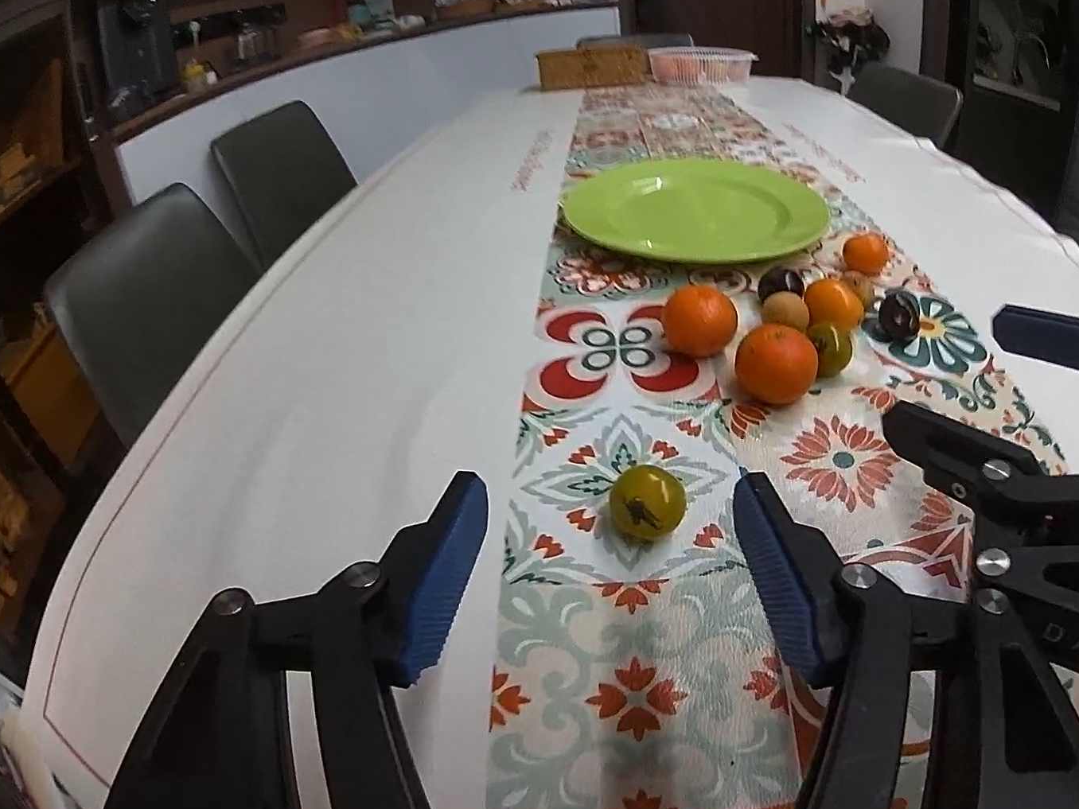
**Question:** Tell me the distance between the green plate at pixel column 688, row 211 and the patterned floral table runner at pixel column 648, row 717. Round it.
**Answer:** 37 centimeters

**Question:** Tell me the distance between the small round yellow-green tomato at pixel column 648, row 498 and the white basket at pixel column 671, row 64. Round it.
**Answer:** 111 centimeters

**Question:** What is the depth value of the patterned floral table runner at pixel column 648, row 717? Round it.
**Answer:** 13 centimeters

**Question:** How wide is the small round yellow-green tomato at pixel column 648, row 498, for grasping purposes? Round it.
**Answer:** 3 centimeters

